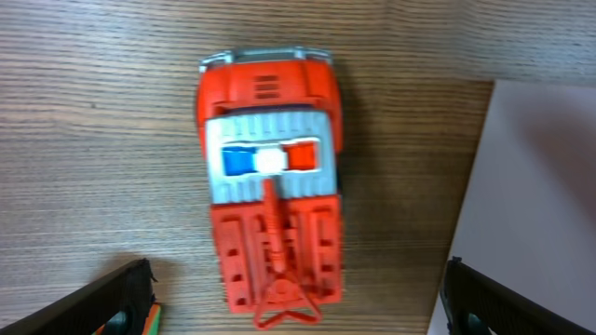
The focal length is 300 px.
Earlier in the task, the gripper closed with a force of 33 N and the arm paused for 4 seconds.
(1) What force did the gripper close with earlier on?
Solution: 33 N
(2) How much reach is still needed along the approach axis to get level with the red moulded plastic fire truck at column 273, row 214? I need it in centimetres. Digits only.
Solution: 1.3
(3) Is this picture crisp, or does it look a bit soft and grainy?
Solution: a bit soft and grainy
(4) Which side of the fingers is the red moulded plastic fire truck at column 273, row 214 on, and how far over? I need it in centimetres. Digits only. Positive means right.
Solution: -0.8
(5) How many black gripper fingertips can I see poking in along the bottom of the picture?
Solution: two
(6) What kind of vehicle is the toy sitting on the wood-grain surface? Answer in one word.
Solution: truck
